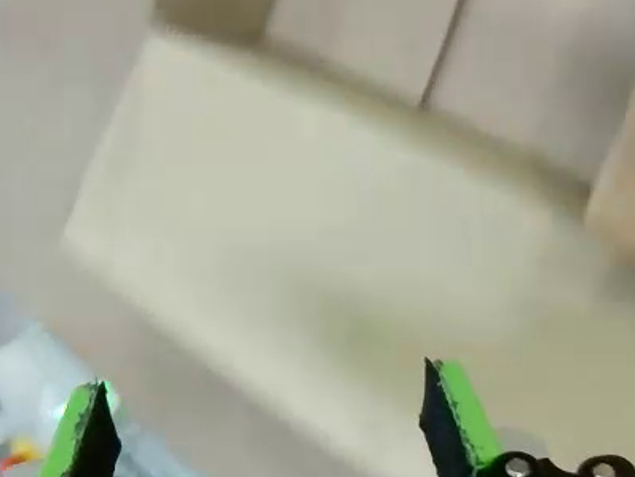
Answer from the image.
Camera distance of the spot at column 259, row 307 (mm)? Just the number. Answer: 286
What depth does the camera see the spot at column 474, row 171 at (mm)? Just the number. Answer: 227
Who's farther from the camera here, the spot at column 581, row 222 or the spot at column 303, row 157? Answer: spot at column 303, row 157
Taking 300 mm as the threshold, is the spot at column 13, row 291 beyond it from the camera? Answer yes or no. Answer: Yes
Along the viewing direction, how far away is the spot at column 27, row 447 (mm)? Just the number. Answer: 783
Based on this photo, what's the distance between the spot at column 303, row 157 and the spot at column 13, row 291 (mm)? Just the number. Answer: 464
